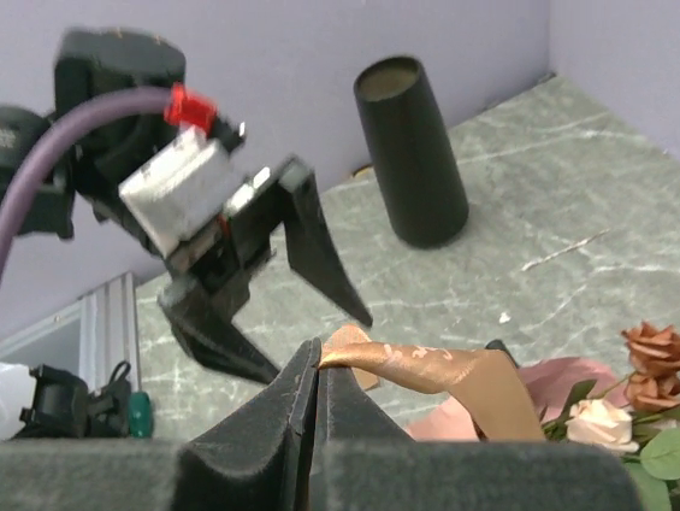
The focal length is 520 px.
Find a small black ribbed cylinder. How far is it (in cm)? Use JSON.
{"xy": [401, 115], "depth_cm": 50.3}
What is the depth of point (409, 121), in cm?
51.0
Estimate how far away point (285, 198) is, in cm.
31.1
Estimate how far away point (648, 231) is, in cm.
55.9
